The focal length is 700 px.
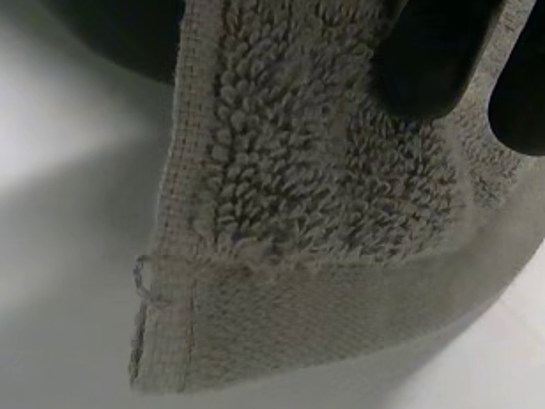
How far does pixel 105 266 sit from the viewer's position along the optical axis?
15.2 cm

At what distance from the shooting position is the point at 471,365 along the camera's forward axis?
0.570 ft

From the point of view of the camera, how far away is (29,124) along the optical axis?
6.53 inches

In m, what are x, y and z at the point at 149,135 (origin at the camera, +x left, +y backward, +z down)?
(0.031, -0.178, -0.018)

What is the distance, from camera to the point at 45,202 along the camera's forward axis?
0.155 metres

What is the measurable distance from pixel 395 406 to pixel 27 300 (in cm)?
8.1

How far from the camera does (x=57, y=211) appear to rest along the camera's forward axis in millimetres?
155

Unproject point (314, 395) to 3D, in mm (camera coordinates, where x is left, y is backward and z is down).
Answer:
(-9, -152, 40)

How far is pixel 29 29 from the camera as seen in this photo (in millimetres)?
185

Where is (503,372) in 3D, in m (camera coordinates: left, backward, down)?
(-0.058, -0.176, 0.042)

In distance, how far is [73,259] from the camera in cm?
15.0

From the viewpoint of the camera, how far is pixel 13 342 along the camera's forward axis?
136 millimetres

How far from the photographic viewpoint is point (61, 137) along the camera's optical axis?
167 millimetres
